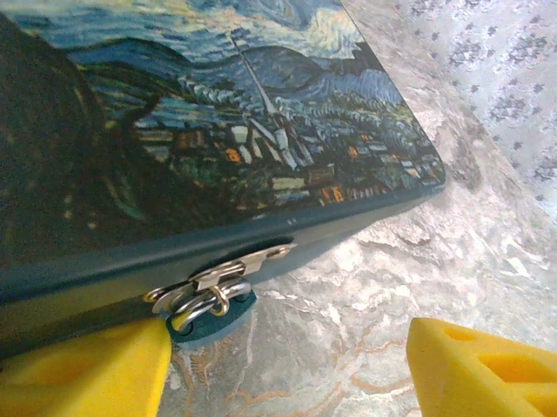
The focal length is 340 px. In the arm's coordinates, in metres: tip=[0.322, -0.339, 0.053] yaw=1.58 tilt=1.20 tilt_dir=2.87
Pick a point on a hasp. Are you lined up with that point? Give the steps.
Hasp: pixel (235, 269)
Spot straight below the gripper: (226, 364)
Gap right in the image ≈ -0.024 m, after correcting for the viewing angle (in raw pixels, the point is right of the landing spot)
Gap up in the image ≈ 0.008 m
Image right, in the arm's axes = (cos(yaw), sin(yaw)) = (cos(1.58), sin(1.58)) = (-0.009, 1.000)
Image up, in the arm's axes = (-sin(yaw), cos(yaw)) = (-1.000, -0.009)
Move = gap right × image right + gap up × image up = -0.024 × (-0.009, 1.000) + 0.008 × (-1.000, -0.009) = (-0.008, -0.024) m
New position = tip + move = (0.322, -0.339) + (-0.008, -0.024) = (0.314, -0.363) m
Distance to move = √((-0.008)² + (-0.024)²) = 0.025 m
Lined up (within 0.02 m)? 0.025 ≥ 0.02, so no
